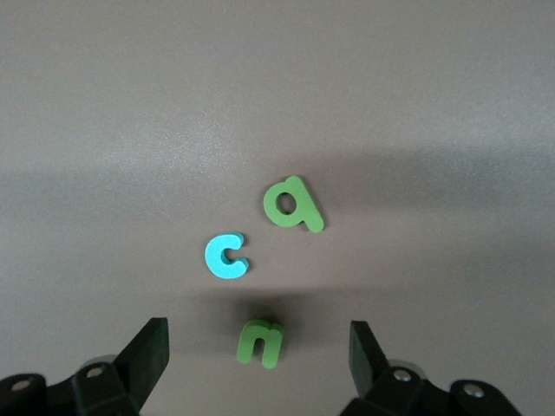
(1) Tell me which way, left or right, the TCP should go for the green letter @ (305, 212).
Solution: Right.
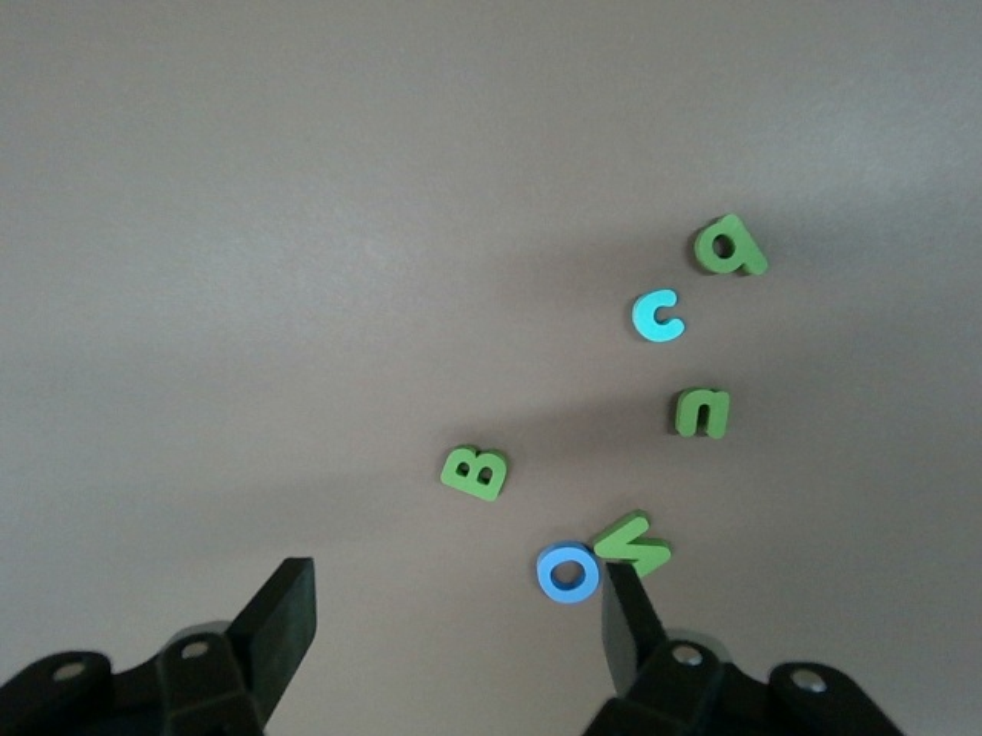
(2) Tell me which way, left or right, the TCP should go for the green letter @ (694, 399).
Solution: Right.
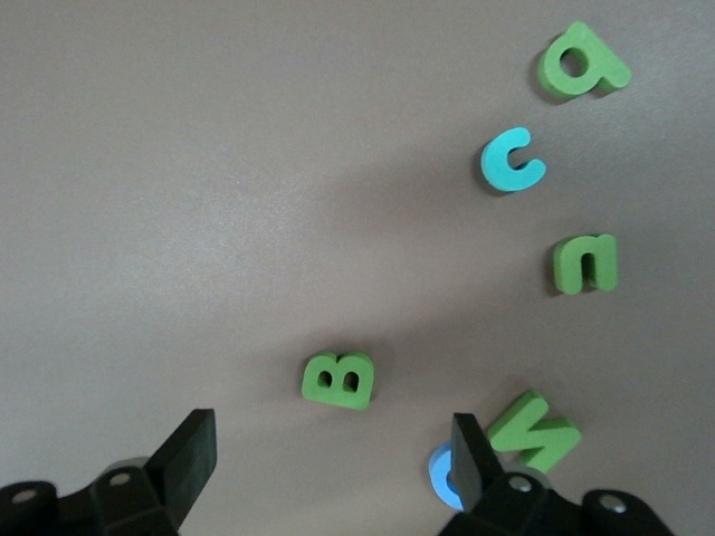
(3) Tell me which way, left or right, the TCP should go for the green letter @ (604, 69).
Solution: Right.
